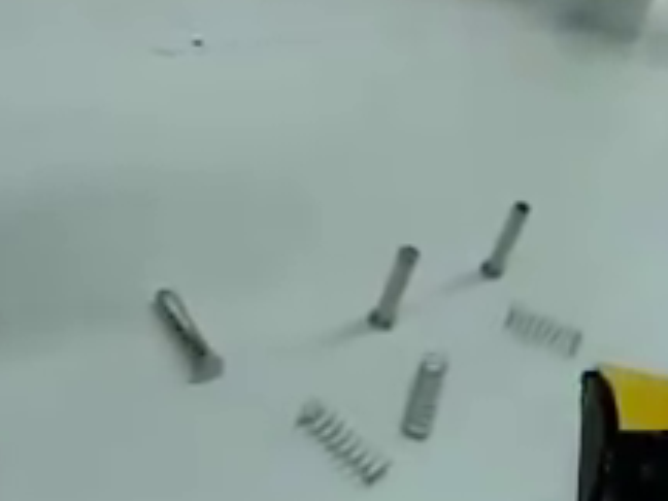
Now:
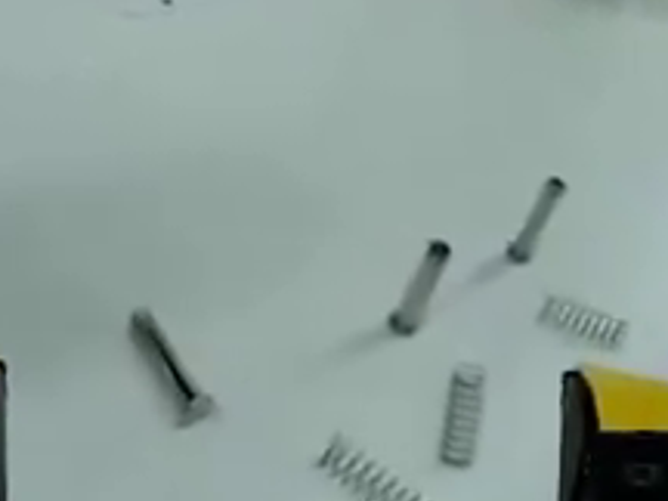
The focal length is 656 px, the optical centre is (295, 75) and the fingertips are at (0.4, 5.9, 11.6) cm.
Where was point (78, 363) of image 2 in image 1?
[105, 329]
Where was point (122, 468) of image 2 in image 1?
[138, 415]
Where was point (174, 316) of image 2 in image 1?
[192, 296]
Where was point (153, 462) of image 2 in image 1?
[165, 411]
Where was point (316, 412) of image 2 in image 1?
[301, 383]
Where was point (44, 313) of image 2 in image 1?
[76, 290]
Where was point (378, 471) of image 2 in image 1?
[347, 434]
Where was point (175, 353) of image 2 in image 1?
[192, 324]
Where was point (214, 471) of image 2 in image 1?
[215, 423]
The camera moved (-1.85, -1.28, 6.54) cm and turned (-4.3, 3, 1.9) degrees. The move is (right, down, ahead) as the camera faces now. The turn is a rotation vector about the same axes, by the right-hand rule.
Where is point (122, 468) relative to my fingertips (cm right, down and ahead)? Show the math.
Match in image 1: (138, 415)
Lens distortion: too large to triangulate
Depth ≈ 22.5 cm
Right of the camera ≈ -7.0 cm
Down from the camera ≈ 15.9 cm
From the fingertips = (right, down, depth) - fingertips = (-7.0, 15.9, 22.5) - (0.4, 5.9, 11.6) = (-7.4, 10.0, 10.9) cm
If I closed now, would that point be between the fingertips? no
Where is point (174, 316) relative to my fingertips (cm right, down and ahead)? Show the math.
Match in image 1: (192, 296)
Lens distortion: large, but it has little effect on this depth
Without the rotation = (192, 296) rotated by (4.3, -3, -1.9) degrees = (166, 248)
Shift in y = 248 - 316 = -68 px
Pixels from centre = 248 - 75 = 173 px
Depth = (focal length · move down - pixels from centre · move ahead) / shift = (656 · (-1.28) - 173 · 6.54) / (-68) = (-839.68 - 1131.42) / (-68) = -1971.1 / (-68) = 29.0 cm
Right of the camera ≈ -5.7 cm
Down from the camera ≈ 11.3 cm
From the fingertips = (right, down, depth) - fingertips = (-5.7, 11.3, 29.0) - (0.4, 5.9, 11.6) = (-6.1, 5.4, 17.4) cm
If I closed now, would that point be between the fingertips? no
